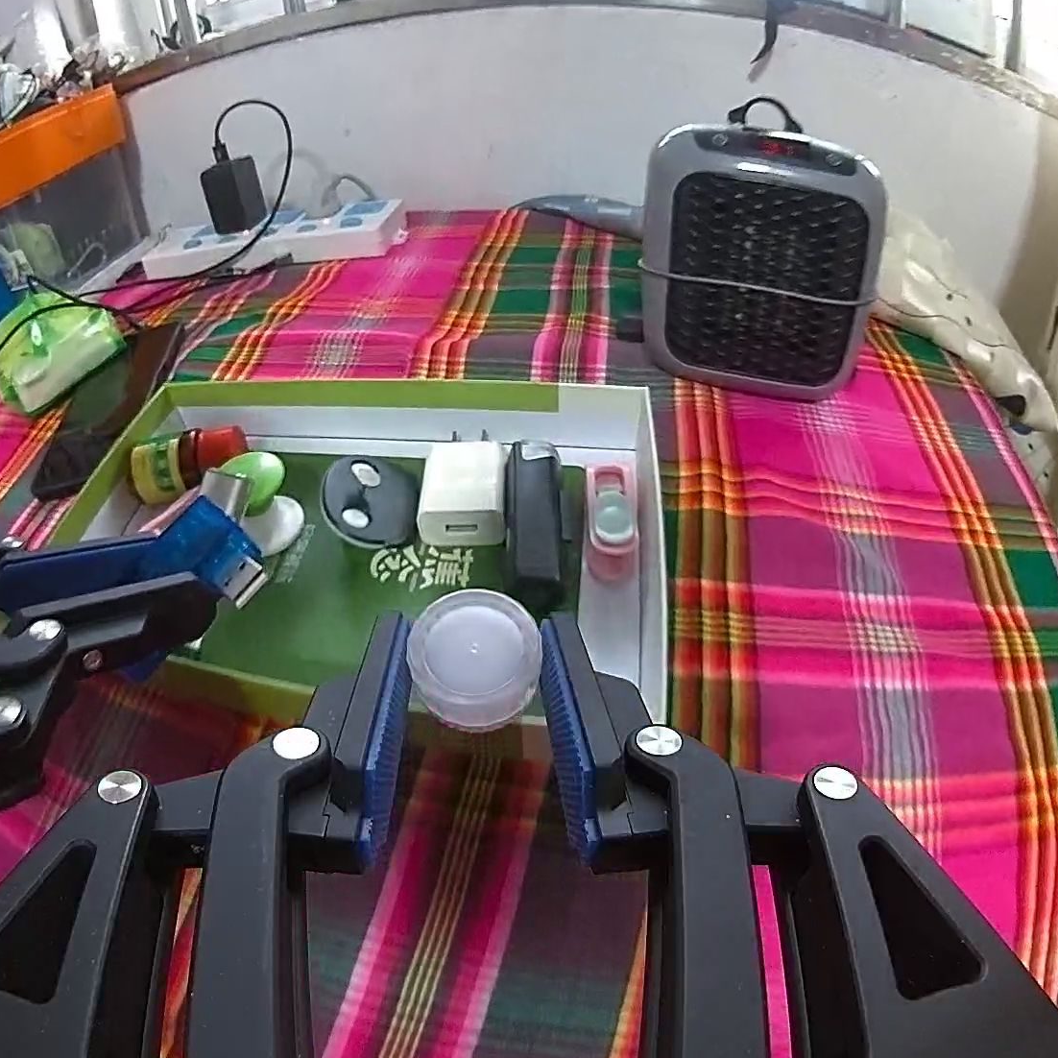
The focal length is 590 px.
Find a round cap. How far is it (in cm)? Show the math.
Position in the image: (474, 670)
Edges: (474, 589), (474, 733)
Span in pixels = 733 - 589 = 144 px
Physical span ≈ 2.9 cm
Distance from the camera = focal length × physical span / span in pixels = 590 × 2.9 / 144 = 11.9 cm
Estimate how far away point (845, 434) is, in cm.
25.3
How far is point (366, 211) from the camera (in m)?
0.458
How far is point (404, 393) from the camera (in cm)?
25.5
